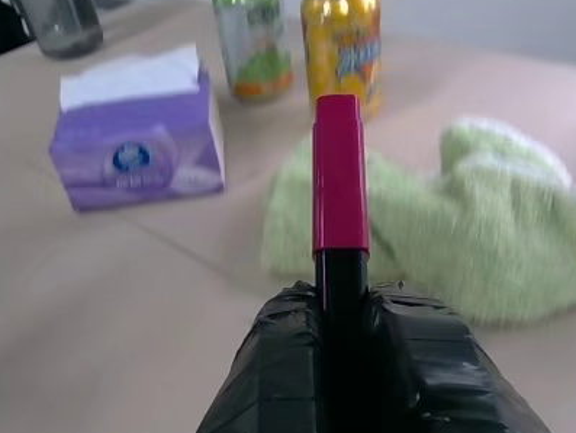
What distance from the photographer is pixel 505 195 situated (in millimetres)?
321

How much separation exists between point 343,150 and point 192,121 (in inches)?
12.39

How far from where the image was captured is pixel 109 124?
409mm

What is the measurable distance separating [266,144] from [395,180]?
0.536 ft

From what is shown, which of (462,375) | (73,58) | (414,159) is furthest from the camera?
(73,58)

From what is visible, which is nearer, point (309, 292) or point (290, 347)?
point (290, 347)

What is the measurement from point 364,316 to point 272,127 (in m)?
0.426

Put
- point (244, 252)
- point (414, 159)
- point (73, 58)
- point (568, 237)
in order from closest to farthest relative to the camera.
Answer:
1. point (568, 237)
2. point (244, 252)
3. point (414, 159)
4. point (73, 58)

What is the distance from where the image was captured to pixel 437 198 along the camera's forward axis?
1.072ft

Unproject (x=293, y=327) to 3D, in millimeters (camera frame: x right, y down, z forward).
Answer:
(1, 15, 78)

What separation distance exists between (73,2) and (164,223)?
42.5 cm

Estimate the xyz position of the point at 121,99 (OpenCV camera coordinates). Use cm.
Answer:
(-12.4, -8.6, 43.0)

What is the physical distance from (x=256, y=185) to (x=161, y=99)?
0.093 meters

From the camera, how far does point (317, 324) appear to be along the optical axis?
0.082 meters

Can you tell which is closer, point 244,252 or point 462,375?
point 462,375

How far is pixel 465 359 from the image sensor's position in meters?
0.066

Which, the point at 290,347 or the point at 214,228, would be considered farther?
the point at 214,228

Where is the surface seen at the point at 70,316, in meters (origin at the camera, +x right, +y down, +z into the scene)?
(-0.134, 0.062, 0.348)

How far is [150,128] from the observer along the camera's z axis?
0.402m

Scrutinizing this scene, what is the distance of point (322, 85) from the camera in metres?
0.468

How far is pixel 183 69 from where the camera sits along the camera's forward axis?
45.1cm

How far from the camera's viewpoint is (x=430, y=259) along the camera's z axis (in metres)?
0.314

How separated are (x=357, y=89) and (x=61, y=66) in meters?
0.428
